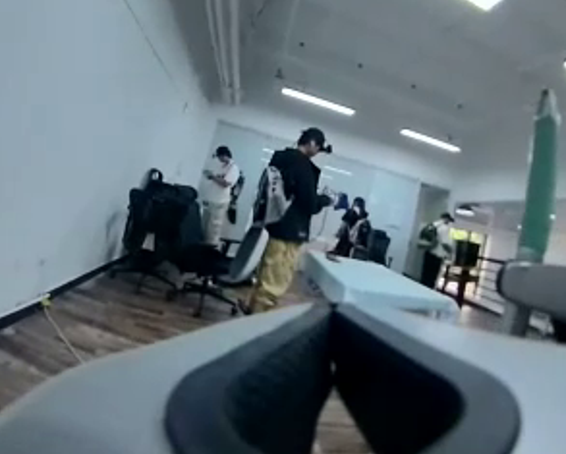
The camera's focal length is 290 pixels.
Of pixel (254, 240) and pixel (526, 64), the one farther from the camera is pixel (526, 64).
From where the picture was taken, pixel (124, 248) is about 10.4 feet away.
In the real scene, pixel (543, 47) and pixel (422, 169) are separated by 10.0 feet, point to point.
